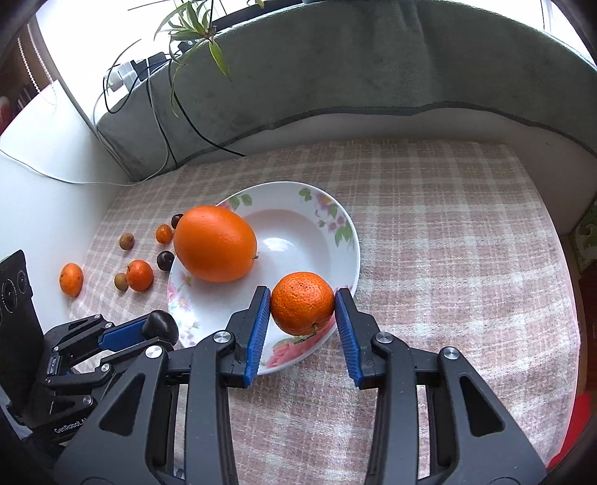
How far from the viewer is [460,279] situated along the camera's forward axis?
15.1 cm

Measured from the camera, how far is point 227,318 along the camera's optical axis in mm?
187

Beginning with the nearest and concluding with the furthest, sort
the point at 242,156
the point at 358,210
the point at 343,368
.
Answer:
the point at 343,368
the point at 358,210
the point at 242,156

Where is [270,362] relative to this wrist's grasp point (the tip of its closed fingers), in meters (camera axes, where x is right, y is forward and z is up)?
(-0.021, 0.005, -0.047)

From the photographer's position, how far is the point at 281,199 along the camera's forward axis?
0.22 m

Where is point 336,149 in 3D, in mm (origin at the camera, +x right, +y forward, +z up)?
(48, 288, 115)

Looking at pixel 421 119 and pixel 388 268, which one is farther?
pixel 421 119

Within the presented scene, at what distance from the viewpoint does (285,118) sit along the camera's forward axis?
0.30 metres

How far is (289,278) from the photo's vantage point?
12.2 centimetres

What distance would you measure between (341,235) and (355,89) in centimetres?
17.9

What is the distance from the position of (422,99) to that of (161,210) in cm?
41.2

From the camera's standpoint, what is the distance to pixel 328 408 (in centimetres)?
12.7

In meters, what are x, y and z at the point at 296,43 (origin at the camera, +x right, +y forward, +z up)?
(-0.004, 0.198, 0.225)

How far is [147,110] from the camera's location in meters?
0.30

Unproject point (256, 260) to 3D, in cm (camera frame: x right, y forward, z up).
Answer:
(-4.1, 21.7, -2.4)

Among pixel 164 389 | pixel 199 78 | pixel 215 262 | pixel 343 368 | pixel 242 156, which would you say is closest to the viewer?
pixel 164 389

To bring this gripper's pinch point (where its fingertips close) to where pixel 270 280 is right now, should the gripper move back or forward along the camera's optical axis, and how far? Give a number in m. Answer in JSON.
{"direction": "forward", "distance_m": 0.071}

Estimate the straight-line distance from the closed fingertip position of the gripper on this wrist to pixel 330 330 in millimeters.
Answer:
28

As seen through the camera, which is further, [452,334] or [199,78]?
[199,78]

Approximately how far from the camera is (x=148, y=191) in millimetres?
402

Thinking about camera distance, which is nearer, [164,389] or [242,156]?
[164,389]

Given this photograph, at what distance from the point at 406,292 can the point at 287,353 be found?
0.330 ft

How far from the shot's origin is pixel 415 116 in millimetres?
242

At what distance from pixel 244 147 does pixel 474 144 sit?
34.8 centimetres

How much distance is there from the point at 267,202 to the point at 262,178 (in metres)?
0.08

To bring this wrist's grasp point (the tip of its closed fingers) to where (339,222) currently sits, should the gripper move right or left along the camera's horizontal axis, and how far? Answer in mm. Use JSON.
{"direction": "right", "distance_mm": 31}

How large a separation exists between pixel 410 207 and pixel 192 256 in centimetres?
20.3
